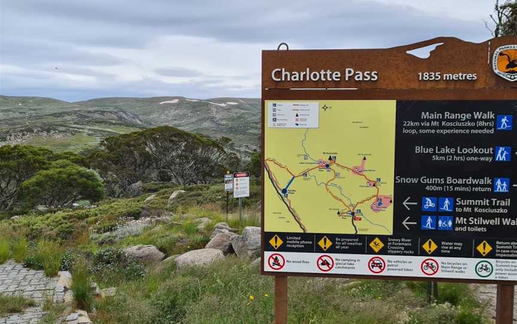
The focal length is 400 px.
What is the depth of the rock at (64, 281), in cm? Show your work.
Endpoints: (63, 271), (63, 289)
True size ≈ 28.3 cm
Apparent size = 289 - 271 = 18 px
Depth = focal length · true size / apparent size = 400 · 28.3 / 18 = 628.9 cm
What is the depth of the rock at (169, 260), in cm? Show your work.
Endpoints: (161, 262), (180, 254)
True size ≈ 37.3 cm
Apparent size = √((180 - 161)² + (262 - 254)²) = 21 px
Depth = focal length · true size / apparent size = 400 · 37.3 / 21 = 710.5 cm
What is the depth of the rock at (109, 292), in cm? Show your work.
Endpoints: (100, 292), (116, 290)
True size ≈ 23.2 cm
Apparent size = √((116 - 100)² + (292 - 290)²) = 16 px
Depth = focal length · true size / apparent size = 400 · 23.2 / 16 = 580.0 cm
